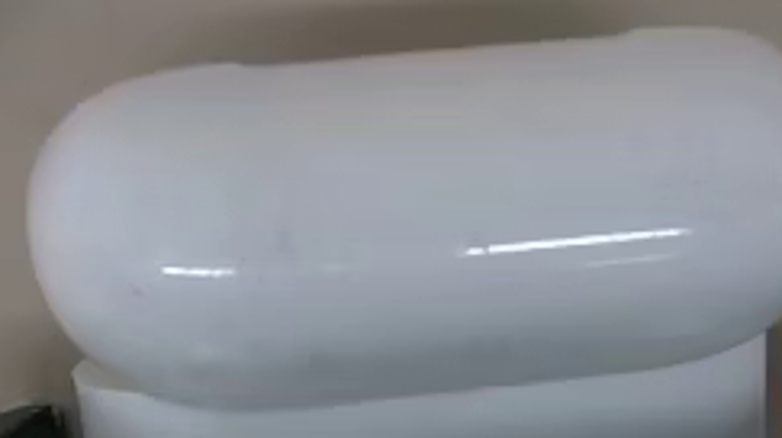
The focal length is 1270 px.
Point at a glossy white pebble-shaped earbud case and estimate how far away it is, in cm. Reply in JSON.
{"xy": [419, 320], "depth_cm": 8.0}
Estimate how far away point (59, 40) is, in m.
0.10
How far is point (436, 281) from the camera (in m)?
0.08
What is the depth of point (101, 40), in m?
0.10
